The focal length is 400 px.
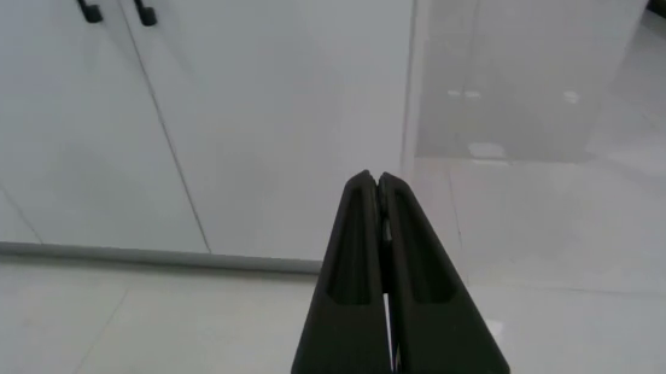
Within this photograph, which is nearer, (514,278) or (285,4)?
(285,4)

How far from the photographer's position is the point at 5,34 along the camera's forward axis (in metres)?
0.598

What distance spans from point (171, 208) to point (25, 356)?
431 mm

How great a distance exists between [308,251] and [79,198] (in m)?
0.461

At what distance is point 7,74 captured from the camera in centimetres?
64.1

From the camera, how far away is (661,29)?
6.024ft

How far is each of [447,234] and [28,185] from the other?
2.950 ft

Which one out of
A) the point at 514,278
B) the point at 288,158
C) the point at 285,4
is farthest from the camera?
the point at 514,278

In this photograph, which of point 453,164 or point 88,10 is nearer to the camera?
point 88,10

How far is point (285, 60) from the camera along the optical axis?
562mm

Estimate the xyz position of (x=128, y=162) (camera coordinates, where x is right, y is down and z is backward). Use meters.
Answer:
(-0.360, -0.043, -0.715)

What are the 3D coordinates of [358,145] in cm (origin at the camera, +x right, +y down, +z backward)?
(4.3, -6.5, -62.9)

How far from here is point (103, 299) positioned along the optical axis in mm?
890

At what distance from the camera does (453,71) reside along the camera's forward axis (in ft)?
3.695

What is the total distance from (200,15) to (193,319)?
59.9cm

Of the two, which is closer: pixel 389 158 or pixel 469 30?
pixel 389 158

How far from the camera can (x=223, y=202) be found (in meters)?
0.741

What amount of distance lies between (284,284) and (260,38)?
21.12 inches

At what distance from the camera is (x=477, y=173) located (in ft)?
3.719

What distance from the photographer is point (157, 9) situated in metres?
0.542

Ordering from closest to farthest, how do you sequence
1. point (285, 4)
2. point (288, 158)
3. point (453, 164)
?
point (285, 4), point (288, 158), point (453, 164)

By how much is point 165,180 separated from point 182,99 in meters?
0.180

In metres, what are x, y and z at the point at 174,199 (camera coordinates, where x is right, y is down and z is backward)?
(-0.297, 0.025, -0.756)
